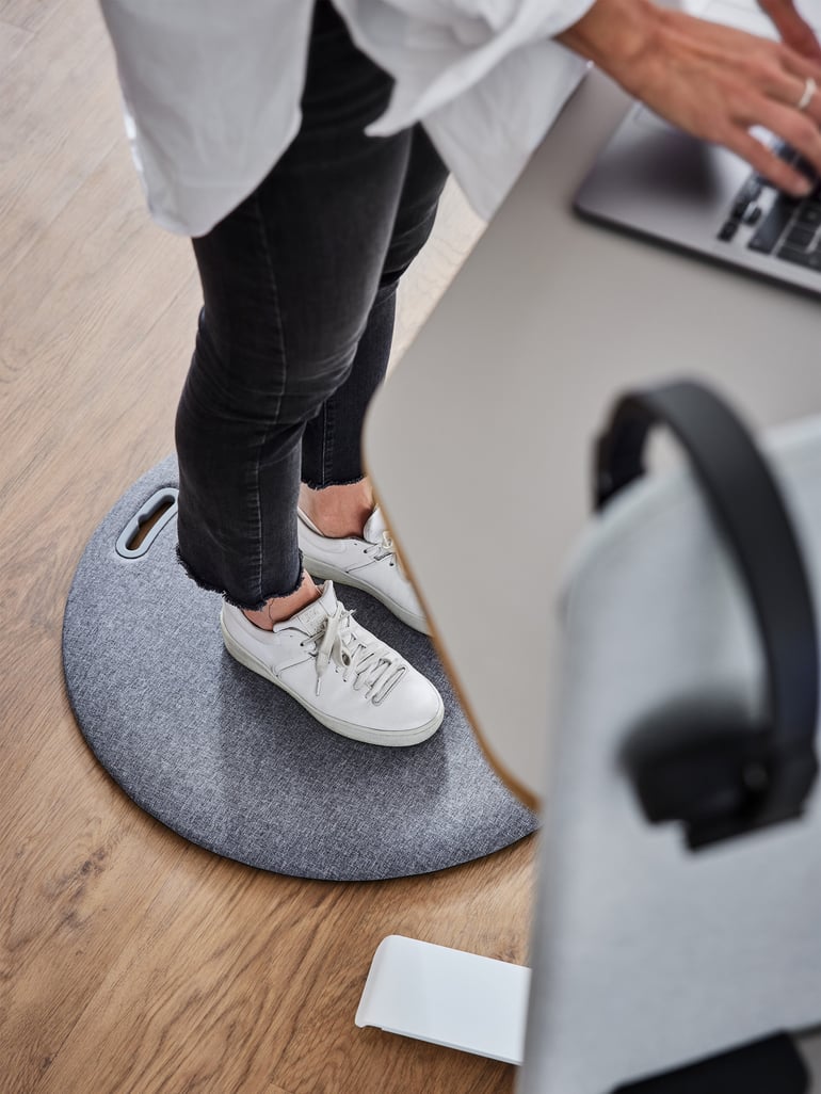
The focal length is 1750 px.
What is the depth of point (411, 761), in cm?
178.3
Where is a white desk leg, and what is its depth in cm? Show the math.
Position in the image: (448, 998)
Edge pixels: (369, 976), (525, 1019)
Span in pixels = √((525 - 369)² + (1019 - 976)²) = 162 px
True span ≈ 15.1 cm
Depth = focal length × true span / span in pixels = 1750 × 15.1 / 162 = 163.1 cm
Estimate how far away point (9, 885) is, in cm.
171.2
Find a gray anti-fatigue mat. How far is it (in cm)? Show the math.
Position in the image: (259, 733)
Edge pixels: (66, 608), (477, 857)
Span in pixels = √((477 - 66)² + (857 - 608)²) = 481 px
True span ≈ 48.9 cm
Depth = focal length × true span / span in pixels = 1750 × 48.9 / 481 = 177.9 cm
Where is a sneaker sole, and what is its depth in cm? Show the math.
Position in the image: (327, 719)
Edge pixels: (222, 638), (419, 743)
Span in pixels = √((419 - 222)² + (743 - 638)²) = 223 px
True span ≈ 22.7 cm
Depth = focal length × true span / span in pixels = 1750 × 22.7 / 223 = 178.1 cm
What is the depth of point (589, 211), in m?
1.235
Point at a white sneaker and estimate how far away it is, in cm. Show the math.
Position in the image: (338, 673)
Edge pixels: (222, 609), (439, 725)
Span in pixels = √((439 - 222)² + (725 - 609)²) = 246 px
True span ≈ 24.9 cm
Depth = focal length × true span / span in pixels = 1750 × 24.9 / 246 = 177.1 cm
